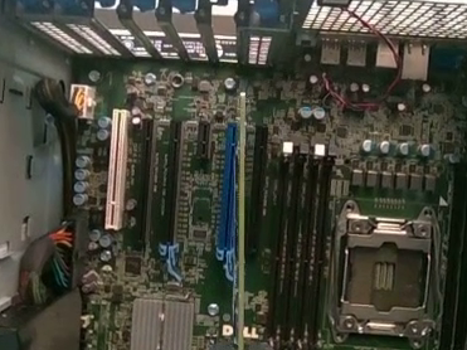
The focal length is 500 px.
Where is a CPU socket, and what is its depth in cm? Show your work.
Position in the image: (382, 271)
Edges: (379, 334), (389, 218)
Size in the image = sqrt((389 - 379)^2 + (334 - 218)^2) = 116 px
Actual size ≈ 8.3 cm
Distance from the camera = focal length * actual size / size in the image = 500 * 8.3 / 116 = 35.8 cm
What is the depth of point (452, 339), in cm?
35.2
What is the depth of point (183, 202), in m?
0.36
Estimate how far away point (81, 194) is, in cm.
36.1
